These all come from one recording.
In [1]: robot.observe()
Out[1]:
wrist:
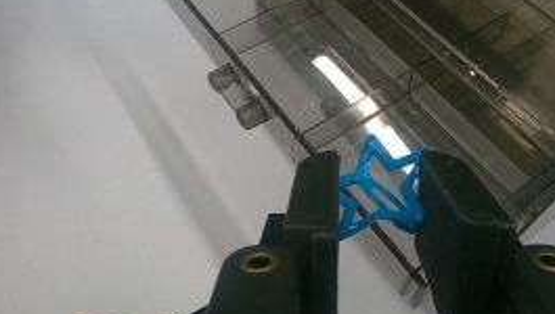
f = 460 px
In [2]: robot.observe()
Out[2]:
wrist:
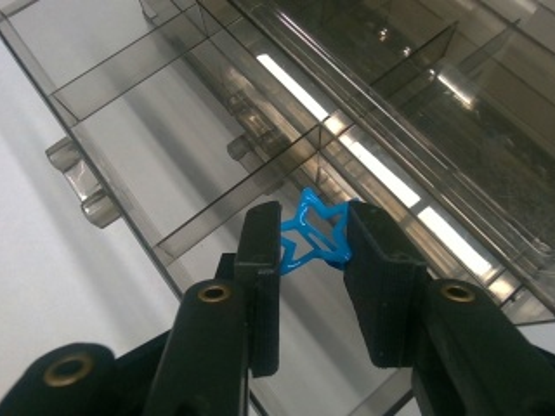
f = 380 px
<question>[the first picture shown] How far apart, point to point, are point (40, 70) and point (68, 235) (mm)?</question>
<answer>135</answer>
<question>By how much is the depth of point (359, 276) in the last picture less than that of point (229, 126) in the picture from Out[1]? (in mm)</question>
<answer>214</answer>
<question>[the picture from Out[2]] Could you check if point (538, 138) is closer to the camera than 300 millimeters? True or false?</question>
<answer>true</answer>
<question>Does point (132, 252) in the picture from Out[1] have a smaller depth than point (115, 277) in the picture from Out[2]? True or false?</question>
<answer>false</answer>
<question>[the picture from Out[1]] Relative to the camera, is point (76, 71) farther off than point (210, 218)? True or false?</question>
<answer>true</answer>
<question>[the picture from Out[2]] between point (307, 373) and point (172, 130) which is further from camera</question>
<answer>point (172, 130)</answer>
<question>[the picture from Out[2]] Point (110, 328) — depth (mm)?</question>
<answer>185</answer>
